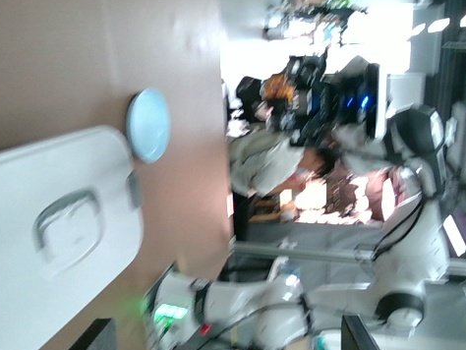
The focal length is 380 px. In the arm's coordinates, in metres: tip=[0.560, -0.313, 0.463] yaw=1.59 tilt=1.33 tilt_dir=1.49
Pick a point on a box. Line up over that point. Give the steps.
Box: at (37, 236)
Where the gripper would land: left of the picture
Offset right in the picture ≈ 0.218 m
Offset up in the picture ≈ -0.055 m
Picture right, in the arm's axes = (cos(yaw), sin(yaw)) = (cos(1.59), sin(1.59)) = (-0.019, 1.000)
Picture up, in the arm's axes = (-sin(yaw), cos(yaw)) = (-1.000, -0.019)
Move = offset right × picture right + offset up × picture up = 0.218 × (-0.019, 1.000) + (-0.055) × (-1.000, -0.019) = (0.051, 0.219) m
Goal = tip + move = (0.560, -0.313) + (0.051, 0.219) = (0.611, -0.094) m
Length of the move = √(0.051² + 0.219²) = 0.225 m
Already lined up (within 0.02 m)? 0.225 ≥ 0.02, so no
